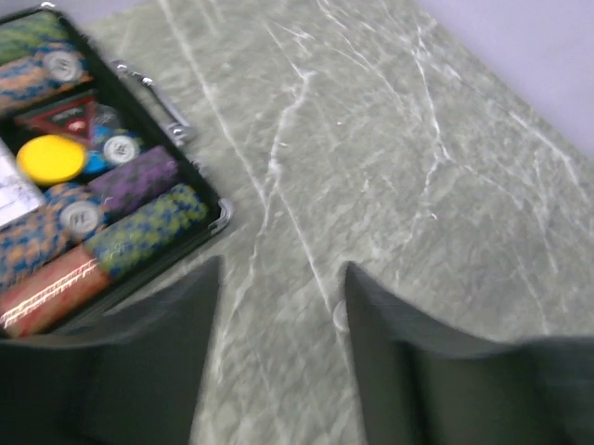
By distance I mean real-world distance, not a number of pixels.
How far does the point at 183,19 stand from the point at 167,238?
0.988 ft

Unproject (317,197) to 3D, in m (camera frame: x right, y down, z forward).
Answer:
(0.023, -0.029, 0.385)

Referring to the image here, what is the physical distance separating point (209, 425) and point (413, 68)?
1.587 ft

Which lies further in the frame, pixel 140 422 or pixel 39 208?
pixel 39 208

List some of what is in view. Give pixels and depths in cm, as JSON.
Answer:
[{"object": "chip case", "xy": [119, 176], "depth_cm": 30.1}]

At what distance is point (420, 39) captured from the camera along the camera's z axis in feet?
1.697

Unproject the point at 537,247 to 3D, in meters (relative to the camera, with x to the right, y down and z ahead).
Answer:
(0.282, 0.026, 0.419)

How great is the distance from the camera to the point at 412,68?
1.610ft

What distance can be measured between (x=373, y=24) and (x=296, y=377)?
472 millimetres

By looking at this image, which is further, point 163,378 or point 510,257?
point 510,257

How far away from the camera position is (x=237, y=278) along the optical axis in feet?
1.103

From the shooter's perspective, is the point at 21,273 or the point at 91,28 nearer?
the point at 21,273

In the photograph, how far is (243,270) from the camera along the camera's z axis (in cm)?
34.0

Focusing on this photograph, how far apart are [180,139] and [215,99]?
0.077m

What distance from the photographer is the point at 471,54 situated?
52.8 cm

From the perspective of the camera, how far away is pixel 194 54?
0.424 m

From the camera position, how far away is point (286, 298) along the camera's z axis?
0.338 m

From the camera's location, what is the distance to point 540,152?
47.9 centimetres
